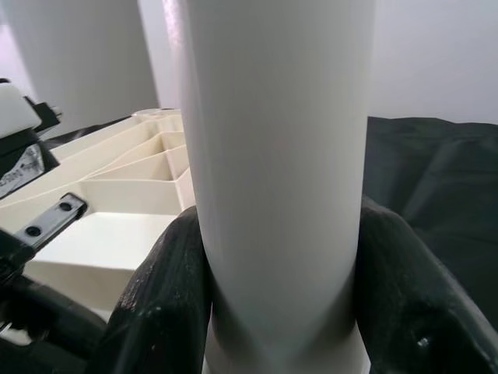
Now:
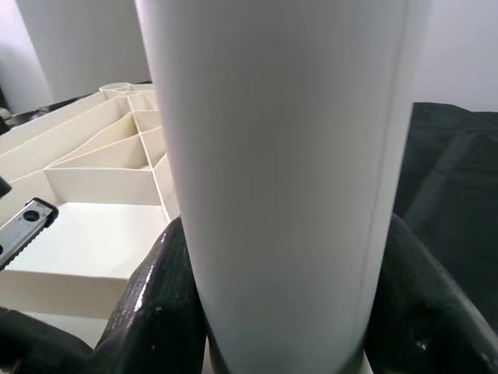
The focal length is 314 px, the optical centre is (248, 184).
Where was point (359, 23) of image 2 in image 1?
out of view
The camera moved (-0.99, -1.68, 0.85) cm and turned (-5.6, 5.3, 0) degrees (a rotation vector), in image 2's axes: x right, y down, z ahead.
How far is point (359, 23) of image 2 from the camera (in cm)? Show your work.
Same point in image 1: out of view, so can't triangulate
Depth by eye ≈ 4.8 cm
